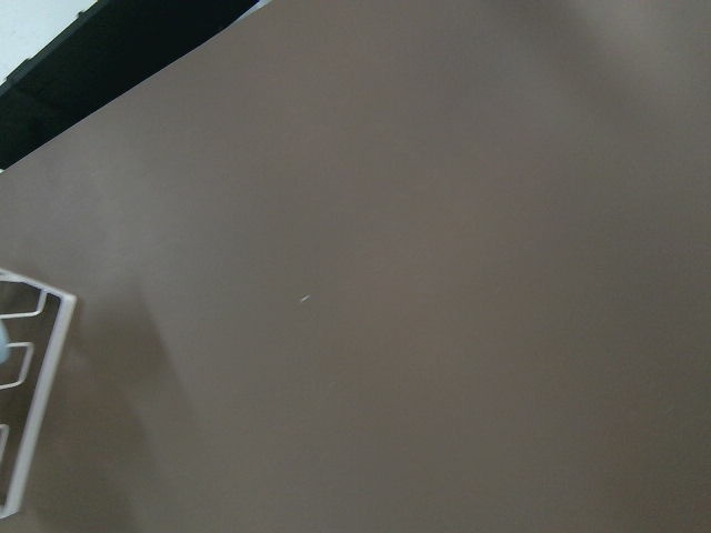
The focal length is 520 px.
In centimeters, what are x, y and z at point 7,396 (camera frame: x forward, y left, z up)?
(46.4, 31.4, -11.5)

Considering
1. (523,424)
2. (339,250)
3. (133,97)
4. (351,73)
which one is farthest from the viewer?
(133,97)

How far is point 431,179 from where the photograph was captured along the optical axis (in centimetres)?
42.6

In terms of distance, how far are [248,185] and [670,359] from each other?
35.9 centimetres

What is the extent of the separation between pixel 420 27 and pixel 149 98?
26.6 centimetres

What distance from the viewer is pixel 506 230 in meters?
0.41

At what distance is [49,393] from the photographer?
1.494ft

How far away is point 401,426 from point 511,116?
26.5 cm

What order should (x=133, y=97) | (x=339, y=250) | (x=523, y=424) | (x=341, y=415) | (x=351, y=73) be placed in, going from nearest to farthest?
(x=523, y=424) → (x=341, y=415) → (x=339, y=250) → (x=351, y=73) → (x=133, y=97)

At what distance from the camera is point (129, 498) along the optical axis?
0.42 meters

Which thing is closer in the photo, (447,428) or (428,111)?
(447,428)

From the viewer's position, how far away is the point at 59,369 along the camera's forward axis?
1.504ft

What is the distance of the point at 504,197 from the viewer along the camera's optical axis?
41.2 centimetres

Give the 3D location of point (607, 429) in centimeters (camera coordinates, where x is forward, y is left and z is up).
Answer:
(36.4, -17.7, -11.3)

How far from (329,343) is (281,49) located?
279 mm

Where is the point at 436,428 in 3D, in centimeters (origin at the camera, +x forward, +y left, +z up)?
(38.5, -6.0, -11.8)

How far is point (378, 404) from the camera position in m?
0.40

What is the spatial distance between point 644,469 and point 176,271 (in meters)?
0.40

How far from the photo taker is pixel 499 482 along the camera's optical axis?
1.211 ft

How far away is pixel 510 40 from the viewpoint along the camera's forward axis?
441mm

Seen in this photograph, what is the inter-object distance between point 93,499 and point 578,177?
1.550 feet

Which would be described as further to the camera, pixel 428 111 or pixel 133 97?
pixel 133 97
